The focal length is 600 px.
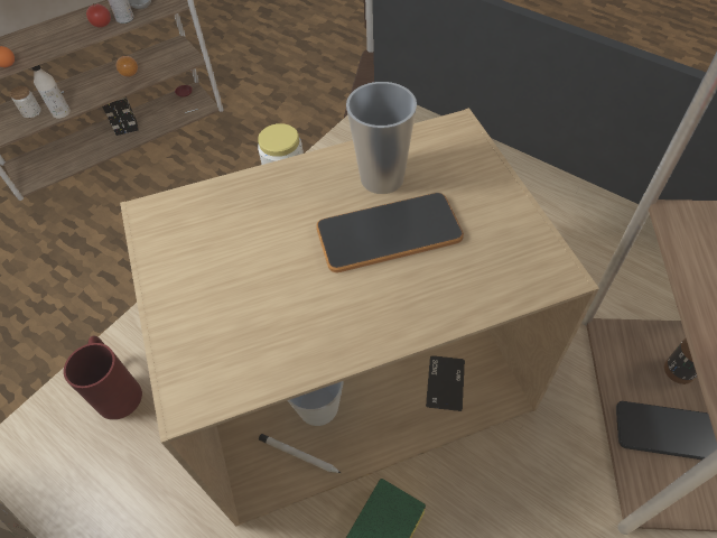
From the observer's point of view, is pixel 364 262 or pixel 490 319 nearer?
pixel 490 319

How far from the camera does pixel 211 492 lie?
2.220 feet

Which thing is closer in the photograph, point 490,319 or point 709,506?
point 490,319

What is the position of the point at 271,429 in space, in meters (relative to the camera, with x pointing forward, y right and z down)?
(0.874, -0.126, 0.234)

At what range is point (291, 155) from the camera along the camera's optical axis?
3.350 feet

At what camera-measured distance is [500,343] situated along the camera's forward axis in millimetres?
923

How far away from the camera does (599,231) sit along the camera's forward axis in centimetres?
107.0

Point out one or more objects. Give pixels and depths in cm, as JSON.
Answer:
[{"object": "phone", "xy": [664, 430], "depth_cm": 83.5}, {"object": "pen", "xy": [298, 453], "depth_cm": 84.1}, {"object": "mug", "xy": [110, 390], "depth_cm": 83.8}, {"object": "card", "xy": [445, 383], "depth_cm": 90.3}]

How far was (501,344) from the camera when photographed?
0.920m

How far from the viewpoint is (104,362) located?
0.889m

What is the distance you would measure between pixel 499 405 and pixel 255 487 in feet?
1.205

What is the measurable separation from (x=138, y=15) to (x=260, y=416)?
195.6 cm

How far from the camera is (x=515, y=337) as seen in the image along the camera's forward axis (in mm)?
856

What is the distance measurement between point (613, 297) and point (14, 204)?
2.325 metres

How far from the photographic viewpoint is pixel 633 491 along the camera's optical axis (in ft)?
2.615

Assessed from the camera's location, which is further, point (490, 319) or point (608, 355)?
point (608, 355)

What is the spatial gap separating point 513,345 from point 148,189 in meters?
1.955

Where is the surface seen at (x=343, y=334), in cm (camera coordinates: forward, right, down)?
(59.7, -1.5, 6.5)
